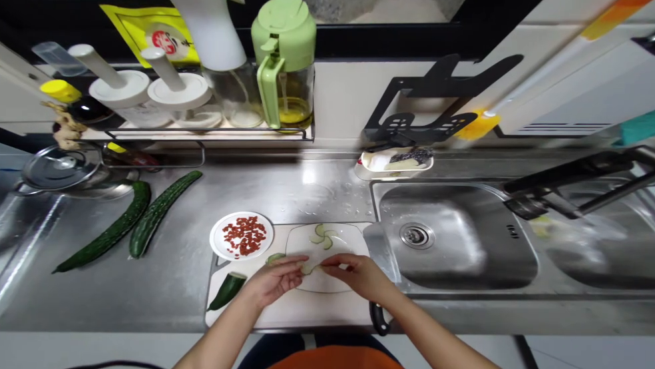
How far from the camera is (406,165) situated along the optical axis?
1.860ft

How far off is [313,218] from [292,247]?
0.363 feet

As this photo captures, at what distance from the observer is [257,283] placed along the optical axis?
350 mm

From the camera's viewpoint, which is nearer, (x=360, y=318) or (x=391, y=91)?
(x=391, y=91)

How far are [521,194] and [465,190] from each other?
11.4 cm

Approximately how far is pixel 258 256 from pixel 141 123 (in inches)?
15.99

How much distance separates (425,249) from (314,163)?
0.523 meters

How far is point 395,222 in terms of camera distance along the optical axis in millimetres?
780

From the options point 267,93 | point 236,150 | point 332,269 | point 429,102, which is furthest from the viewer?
point 236,150

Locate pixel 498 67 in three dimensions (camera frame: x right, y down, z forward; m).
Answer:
(0.233, -0.214, 0.328)

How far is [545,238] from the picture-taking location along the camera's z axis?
0.784m

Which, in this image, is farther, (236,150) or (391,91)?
(236,150)

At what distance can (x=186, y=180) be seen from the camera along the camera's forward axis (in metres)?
0.524

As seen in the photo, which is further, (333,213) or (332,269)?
(333,213)

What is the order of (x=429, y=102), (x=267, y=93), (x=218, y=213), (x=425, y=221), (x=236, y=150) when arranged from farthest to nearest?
(x=425, y=221), (x=236, y=150), (x=218, y=213), (x=429, y=102), (x=267, y=93)

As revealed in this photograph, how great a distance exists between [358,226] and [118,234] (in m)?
0.584

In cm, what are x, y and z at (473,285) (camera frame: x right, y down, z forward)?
(39.2, 36.5, 65.7)

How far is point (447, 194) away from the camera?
0.763m

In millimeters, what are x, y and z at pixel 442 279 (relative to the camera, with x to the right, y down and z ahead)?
(327, 365, 686)

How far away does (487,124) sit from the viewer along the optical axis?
470mm

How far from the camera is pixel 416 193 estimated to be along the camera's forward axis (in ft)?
2.459

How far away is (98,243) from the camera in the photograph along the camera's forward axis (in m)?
0.418

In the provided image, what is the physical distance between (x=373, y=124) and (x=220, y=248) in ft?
1.660
